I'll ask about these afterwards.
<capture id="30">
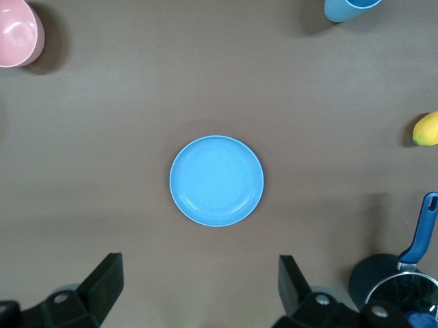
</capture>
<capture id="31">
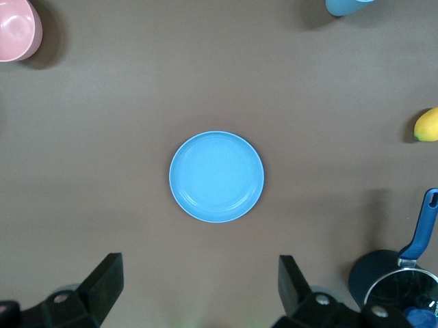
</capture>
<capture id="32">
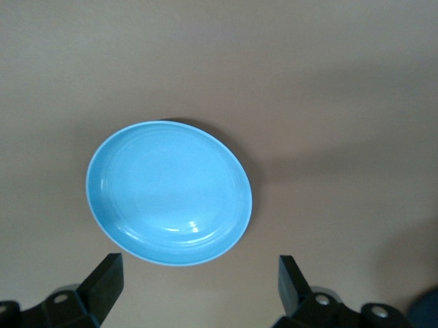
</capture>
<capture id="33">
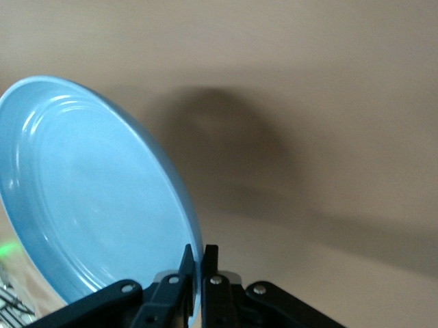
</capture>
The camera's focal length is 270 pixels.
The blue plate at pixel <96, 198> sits 19.8 cm from the camera.
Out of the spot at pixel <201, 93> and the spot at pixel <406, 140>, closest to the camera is the spot at pixel <406, 140>.
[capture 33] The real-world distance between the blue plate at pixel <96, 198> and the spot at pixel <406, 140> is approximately 20.7 cm.
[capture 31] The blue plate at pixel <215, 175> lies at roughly 57.3 cm from the camera.
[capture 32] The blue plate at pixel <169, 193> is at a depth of 33.3 cm.
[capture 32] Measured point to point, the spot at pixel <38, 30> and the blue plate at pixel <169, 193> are 22.4 cm apart.
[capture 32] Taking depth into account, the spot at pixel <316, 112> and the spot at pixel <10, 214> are 43.0 cm apart.
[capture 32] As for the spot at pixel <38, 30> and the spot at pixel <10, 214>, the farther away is the spot at pixel <10, 214>.
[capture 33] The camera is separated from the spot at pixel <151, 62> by 22.0 cm.
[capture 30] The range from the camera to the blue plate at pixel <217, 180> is 57.6 cm.
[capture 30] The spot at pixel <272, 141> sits 56.7 cm from the camera.
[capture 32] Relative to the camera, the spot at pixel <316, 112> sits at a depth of 29.0 cm.
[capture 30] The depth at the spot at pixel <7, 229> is 61.5 cm.
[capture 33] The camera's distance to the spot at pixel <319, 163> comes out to 17.7 cm.
